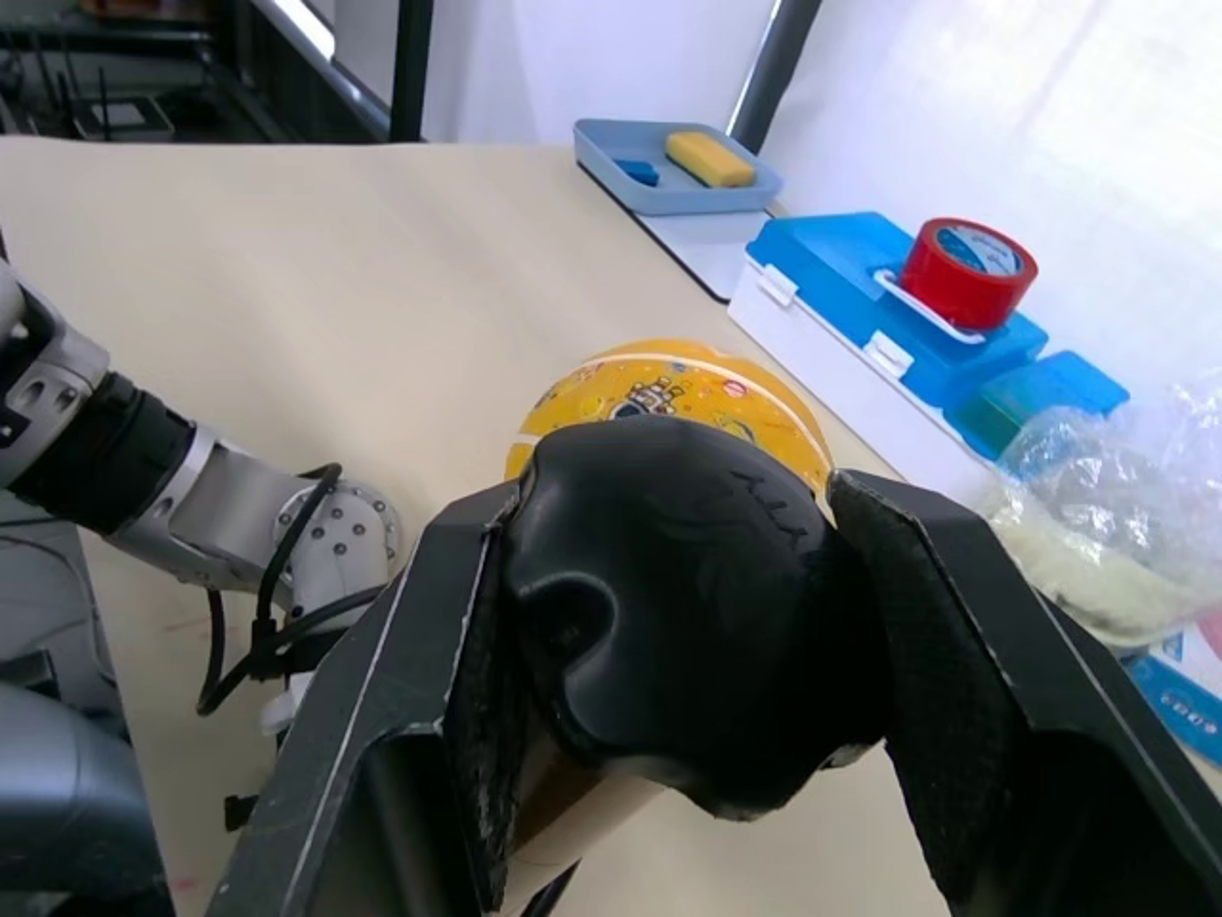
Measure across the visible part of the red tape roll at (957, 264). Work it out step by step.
Actual size ≈ 9.3 cm
Edges: (917, 238), (1017, 305)
Size in the image = √((1017 − 917)² + (305 − 238)²) = 120 px
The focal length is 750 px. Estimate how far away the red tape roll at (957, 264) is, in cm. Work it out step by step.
Depth = focal length × actual size ÷ size in the image = 750 × 9.3 ÷ 120 = 58.1 cm
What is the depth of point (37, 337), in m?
0.256
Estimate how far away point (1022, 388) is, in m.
0.538
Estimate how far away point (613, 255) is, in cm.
71.2
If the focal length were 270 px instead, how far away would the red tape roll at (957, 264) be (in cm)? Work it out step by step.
Depth = focal length × actual size ÷ size in the image = 270 × 9.3 ÷ 120 = 20.9 cm
